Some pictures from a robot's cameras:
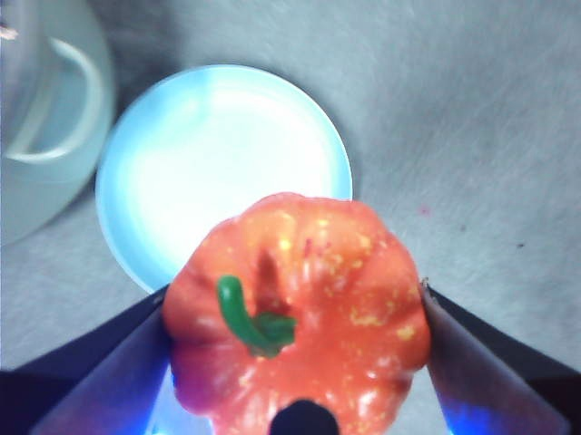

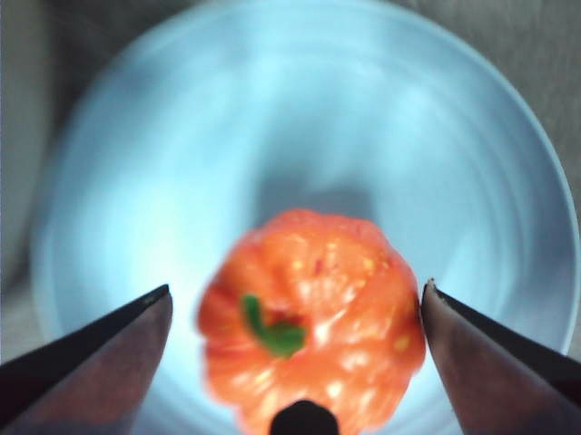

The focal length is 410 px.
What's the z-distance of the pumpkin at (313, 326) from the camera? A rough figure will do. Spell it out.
five inches
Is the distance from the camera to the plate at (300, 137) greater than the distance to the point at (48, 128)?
yes
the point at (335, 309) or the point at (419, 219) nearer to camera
the point at (335, 309)
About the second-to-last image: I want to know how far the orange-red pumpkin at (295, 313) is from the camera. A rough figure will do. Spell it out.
four inches
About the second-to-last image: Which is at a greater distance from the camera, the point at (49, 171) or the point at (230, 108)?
the point at (230, 108)
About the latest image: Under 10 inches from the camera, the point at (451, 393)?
yes
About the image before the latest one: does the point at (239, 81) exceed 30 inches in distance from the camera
no
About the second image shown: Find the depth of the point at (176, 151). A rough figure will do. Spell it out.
seven inches
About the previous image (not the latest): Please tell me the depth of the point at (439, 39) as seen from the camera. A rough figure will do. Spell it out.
fourteen inches
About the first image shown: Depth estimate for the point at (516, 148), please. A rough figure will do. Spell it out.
fourteen inches
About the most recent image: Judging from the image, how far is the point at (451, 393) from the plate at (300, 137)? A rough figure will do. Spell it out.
four inches
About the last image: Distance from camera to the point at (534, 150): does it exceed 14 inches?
no
